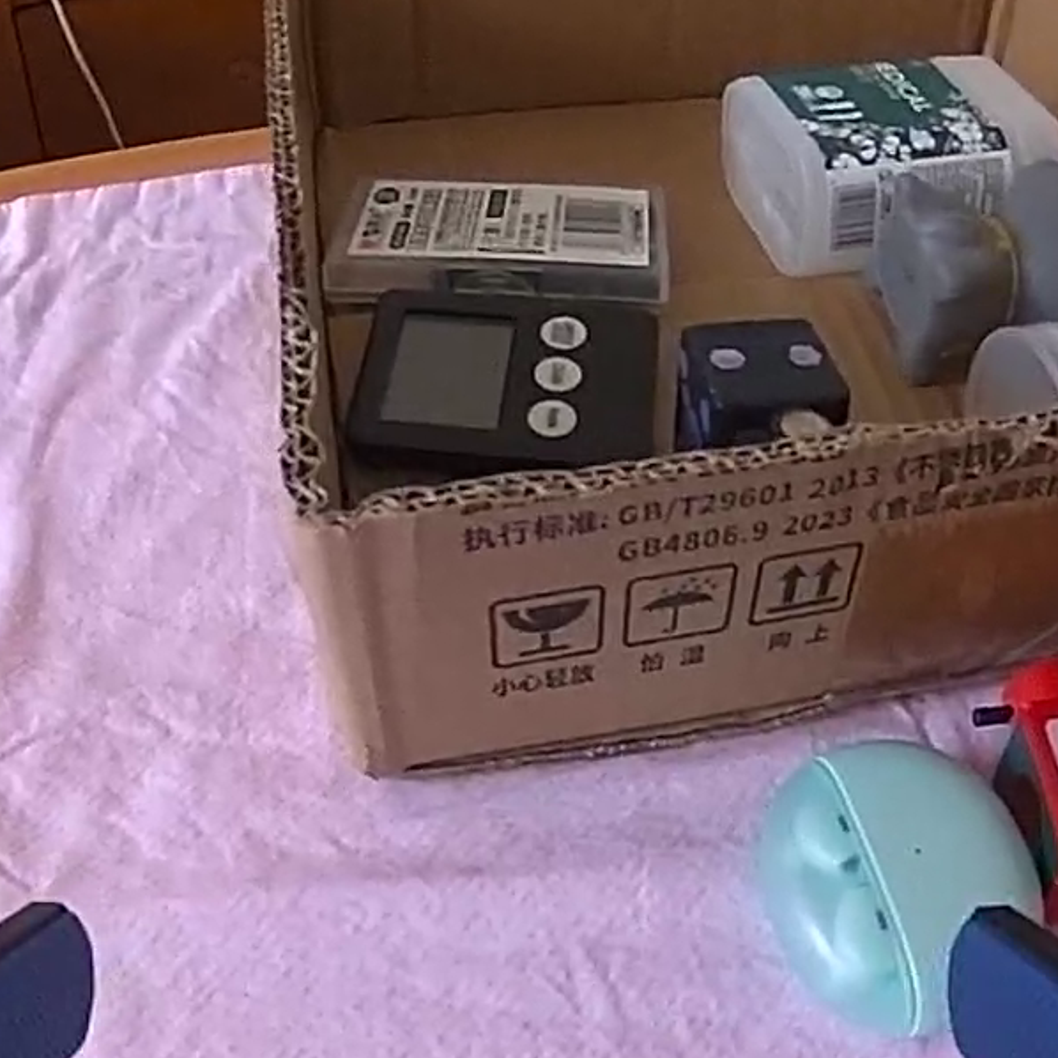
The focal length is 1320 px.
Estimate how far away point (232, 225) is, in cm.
39.1
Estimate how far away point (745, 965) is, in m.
0.23
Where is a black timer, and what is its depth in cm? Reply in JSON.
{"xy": [480, 379], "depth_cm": 29.9}
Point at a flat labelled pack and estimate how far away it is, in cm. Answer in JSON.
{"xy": [499, 232], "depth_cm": 33.2}
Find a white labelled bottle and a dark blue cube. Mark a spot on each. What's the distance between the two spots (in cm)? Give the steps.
White labelled bottle: pixel (866, 149), depth ≈ 31.6 cm
Dark blue cube: pixel (756, 379), depth ≈ 24.6 cm
Difference across the image ≈ 8.6 cm
Depth difference = 31.6 − 24.6 = 7.0 cm
Straight-line distance = √(difference across the image² + depth difference²) = √(8.6² + 7.0²) = 11.1 cm
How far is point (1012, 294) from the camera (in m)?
0.29
